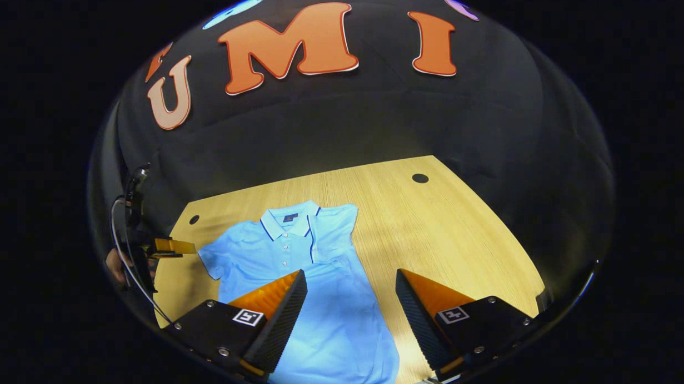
[request] The surface at (453, 176) vs the surface at (332, 111), which is nearer the lens? Answer in a sentence.
[reply] The surface at (332, 111) is nearer the lens.
[request] how far the surface at (423, 115) from the surface at (446, 215)
Tell me briefly.
[reply] Just about 13.2 inches.
[request] What's the distance to the surface at (483, 127) from the camera position? Tell me briefly.
[reply] Roughly 17.0 inches.
